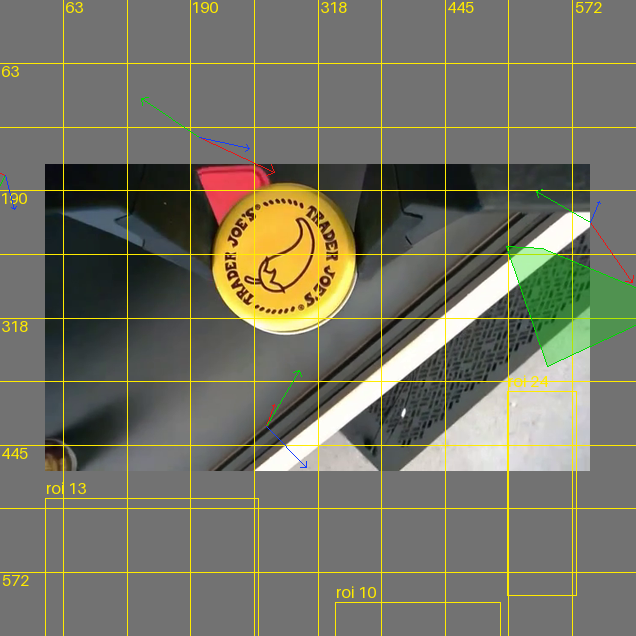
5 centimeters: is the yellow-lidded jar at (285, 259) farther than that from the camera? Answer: yes
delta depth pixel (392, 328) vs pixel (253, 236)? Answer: approximately 14.0 centimeters
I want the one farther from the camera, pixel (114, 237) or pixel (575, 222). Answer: pixel (114, 237)
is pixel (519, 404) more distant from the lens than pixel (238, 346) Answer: yes
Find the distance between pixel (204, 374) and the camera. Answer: approximately 26.0 centimeters
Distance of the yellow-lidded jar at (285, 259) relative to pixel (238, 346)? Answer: approximately 18.4 centimeters
